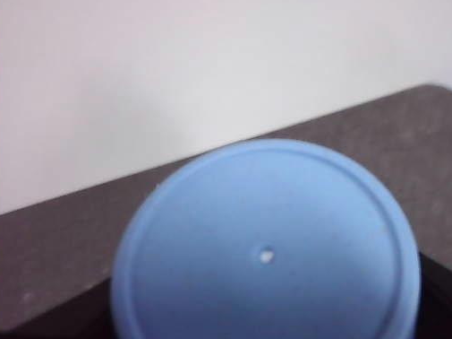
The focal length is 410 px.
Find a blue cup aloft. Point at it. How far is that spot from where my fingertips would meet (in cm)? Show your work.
Where the fingertips would meet: pixel (281, 250), depth ≈ 13.3 cm
Blue cup aloft: pixel (268, 266), depth ≈ 8.1 cm
Ahead = object depth − fingertip depth = 8.1 − 13.3 = -5.2 cm
Right of the fingertips ≈ -0.3 cm
Down from the fingertips ≈ -0.7 cm
Total distance = √(ahead² + right² + down²) = √((-5.2)² + (-0.3)² + (-0.7)²) = 5.3 cm
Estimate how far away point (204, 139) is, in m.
0.797
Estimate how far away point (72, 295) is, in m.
0.562
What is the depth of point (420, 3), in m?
0.864
